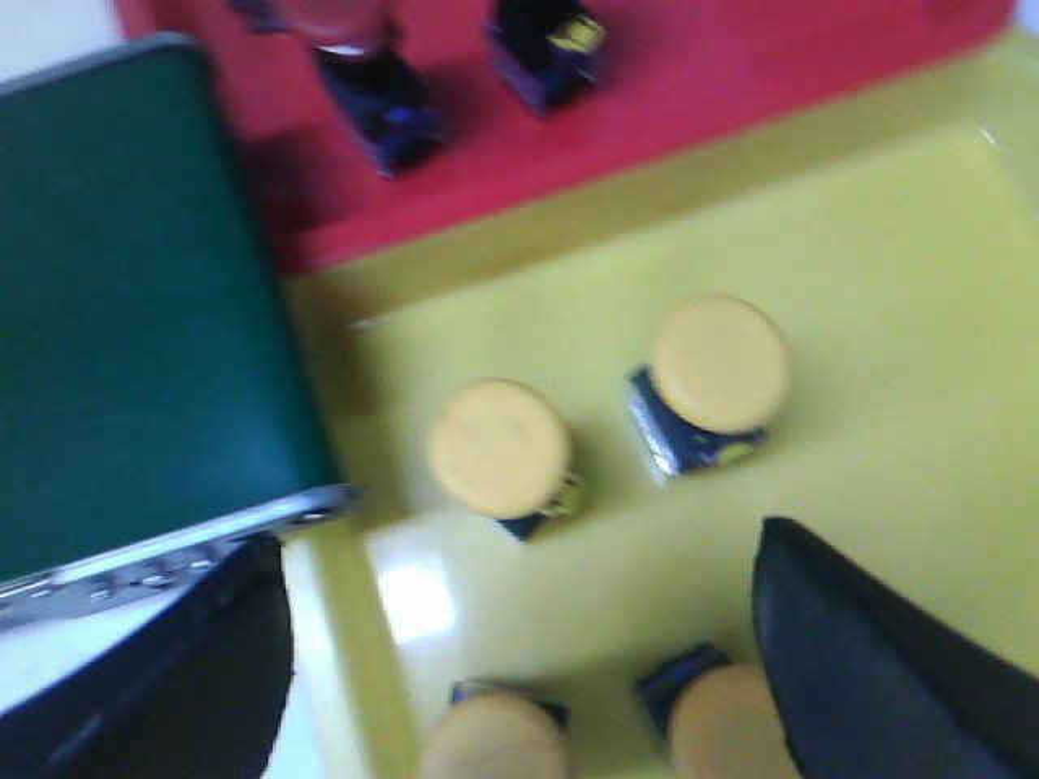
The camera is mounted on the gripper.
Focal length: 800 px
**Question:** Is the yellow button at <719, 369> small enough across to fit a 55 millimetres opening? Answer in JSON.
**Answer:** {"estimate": true}

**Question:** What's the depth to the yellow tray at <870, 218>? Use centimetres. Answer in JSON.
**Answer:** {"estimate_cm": 31.3}

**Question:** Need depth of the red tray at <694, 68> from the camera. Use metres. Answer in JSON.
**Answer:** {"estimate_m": 0.328}

